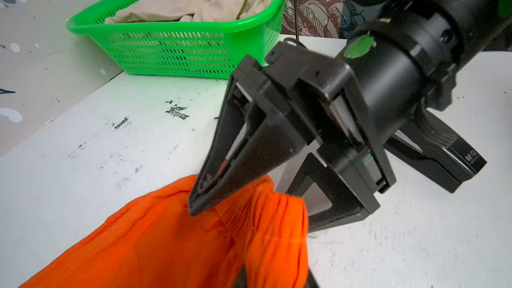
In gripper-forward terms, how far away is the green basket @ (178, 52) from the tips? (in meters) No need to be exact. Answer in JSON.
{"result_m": 0.30}
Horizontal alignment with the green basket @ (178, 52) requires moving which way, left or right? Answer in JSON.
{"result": "left"}
